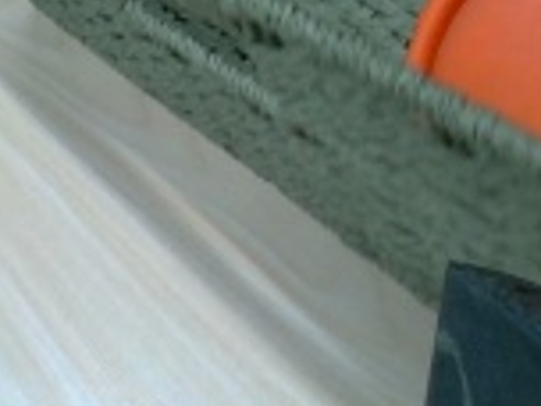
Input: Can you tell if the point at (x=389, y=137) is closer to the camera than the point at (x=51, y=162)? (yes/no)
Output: yes
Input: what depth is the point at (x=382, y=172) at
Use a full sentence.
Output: Seen from the camera, the point at (x=382, y=172) lies at a depth of 18.8 centimeters.
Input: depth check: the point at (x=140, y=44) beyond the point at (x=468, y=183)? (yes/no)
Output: yes
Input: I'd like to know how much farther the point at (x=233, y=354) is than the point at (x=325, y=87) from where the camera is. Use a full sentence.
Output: The depth of the point at (x=233, y=354) minus the depth of the point at (x=325, y=87) comes out to 9.4 centimeters.
